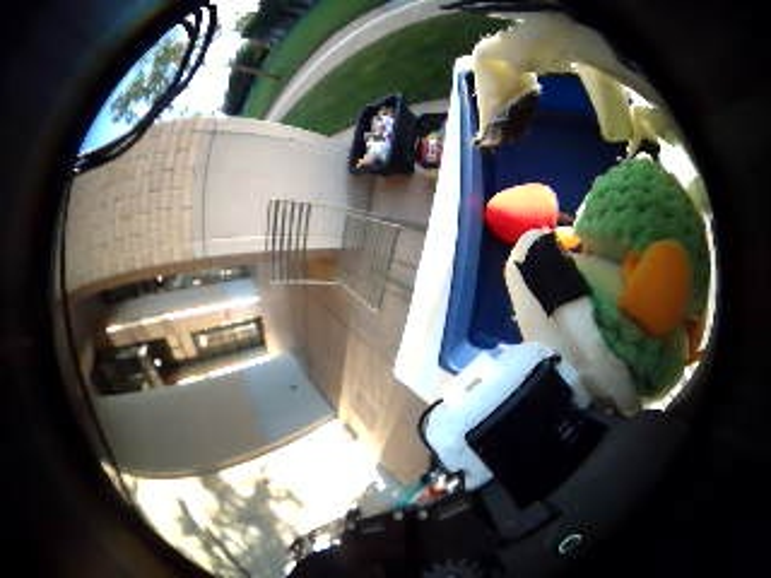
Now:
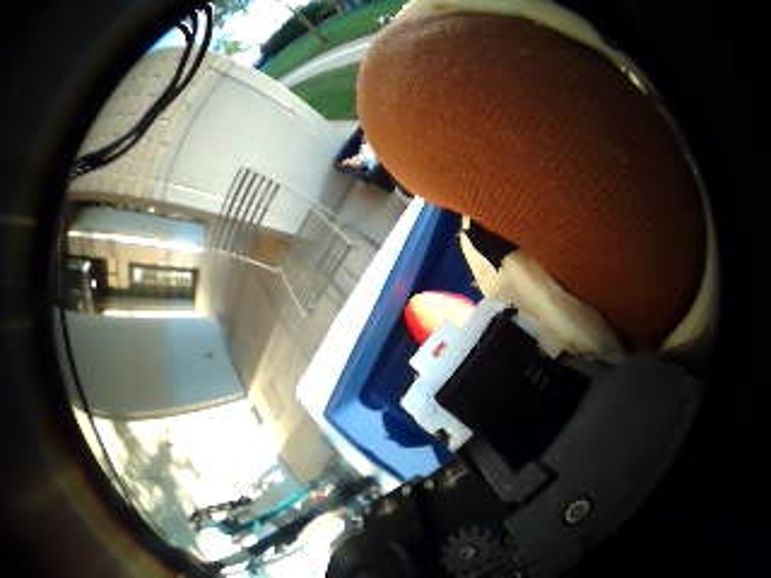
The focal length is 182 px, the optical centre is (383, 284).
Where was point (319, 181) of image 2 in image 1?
[342, 190]
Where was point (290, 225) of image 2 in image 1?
[333, 239]
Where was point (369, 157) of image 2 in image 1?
[379, 150]
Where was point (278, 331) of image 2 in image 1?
[352, 342]
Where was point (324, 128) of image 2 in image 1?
[327, 144]
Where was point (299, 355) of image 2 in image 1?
[379, 357]
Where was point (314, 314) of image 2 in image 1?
[383, 313]
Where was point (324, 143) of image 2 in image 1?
[332, 156]
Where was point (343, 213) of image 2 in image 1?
[376, 208]
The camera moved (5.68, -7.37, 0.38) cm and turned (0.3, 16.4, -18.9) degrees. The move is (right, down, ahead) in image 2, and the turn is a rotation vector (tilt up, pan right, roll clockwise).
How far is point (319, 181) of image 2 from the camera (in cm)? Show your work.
In image 1: (342, 190)
Lens distortion: too large to triangulate
Depth by eye ~ 115.5 cm
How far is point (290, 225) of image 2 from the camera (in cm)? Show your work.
In image 1: (333, 239)
Lens distortion: too large to triangulate
Depth by eye ~ 117.8 cm
